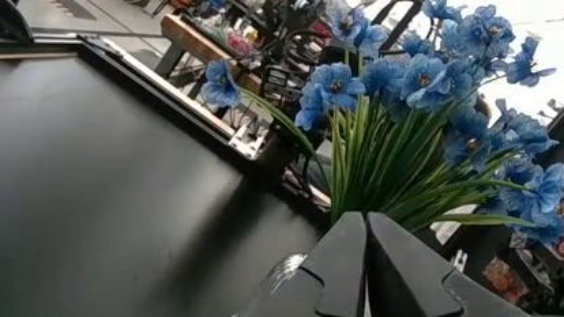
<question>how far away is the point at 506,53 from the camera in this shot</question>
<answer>about 269 millimetres</answer>
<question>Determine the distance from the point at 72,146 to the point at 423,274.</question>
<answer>about 498 millimetres</answer>
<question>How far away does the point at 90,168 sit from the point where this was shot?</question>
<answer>about 488 millimetres</answer>
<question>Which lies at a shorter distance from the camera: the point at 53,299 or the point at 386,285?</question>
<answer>the point at 386,285</answer>
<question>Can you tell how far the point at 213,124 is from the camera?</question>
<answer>about 810 millimetres</answer>
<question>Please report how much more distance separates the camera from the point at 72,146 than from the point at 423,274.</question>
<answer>about 431 millimetres</answer>
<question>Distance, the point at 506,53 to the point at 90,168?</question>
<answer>about 415 millimetres</answer>
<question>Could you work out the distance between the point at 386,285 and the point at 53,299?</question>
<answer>about 307 millimetres</answer>
